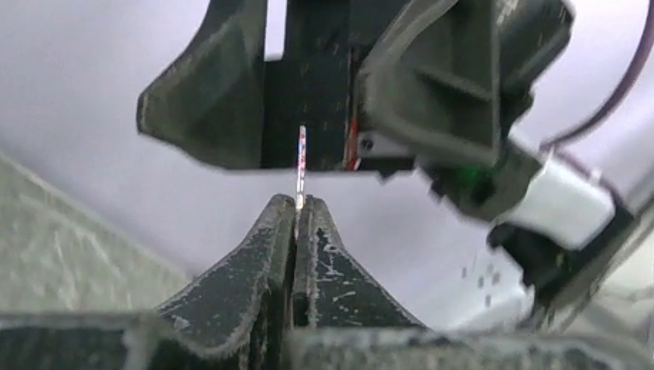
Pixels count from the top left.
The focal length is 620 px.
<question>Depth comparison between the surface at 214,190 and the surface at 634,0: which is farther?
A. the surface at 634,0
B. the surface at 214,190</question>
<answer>B</answer>
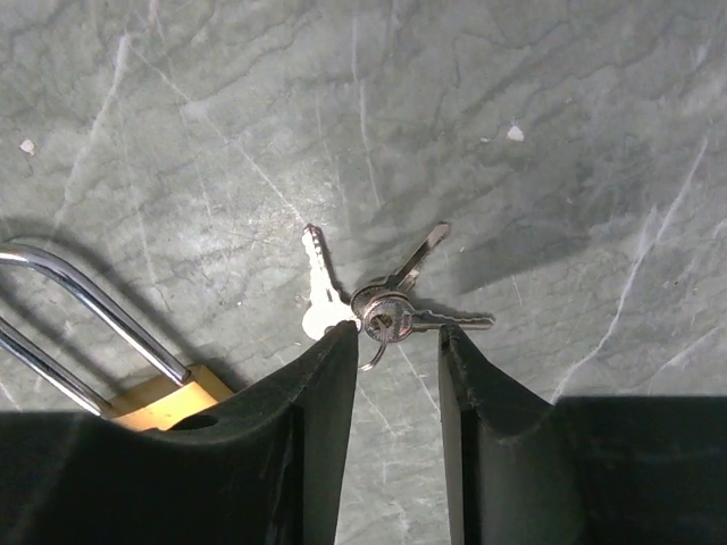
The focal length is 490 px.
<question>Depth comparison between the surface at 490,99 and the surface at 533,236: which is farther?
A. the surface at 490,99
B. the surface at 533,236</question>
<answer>B</answer>
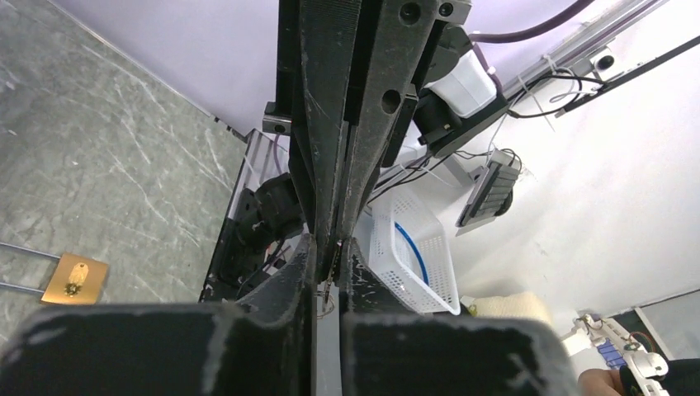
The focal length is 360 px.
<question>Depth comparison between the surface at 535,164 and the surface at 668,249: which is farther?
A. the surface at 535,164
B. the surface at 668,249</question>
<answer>B</answer>
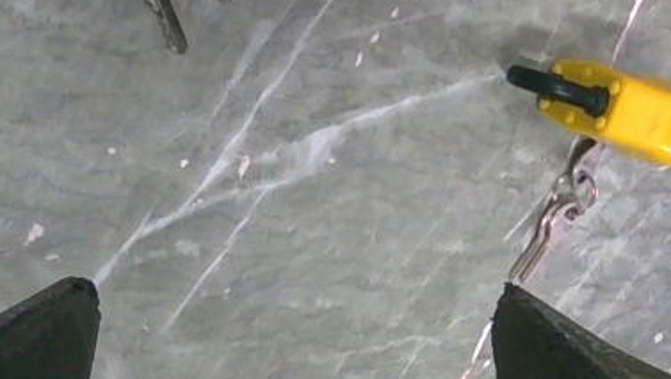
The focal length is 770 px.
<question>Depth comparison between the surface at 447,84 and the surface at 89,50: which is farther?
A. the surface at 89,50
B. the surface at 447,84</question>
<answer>B</answer>
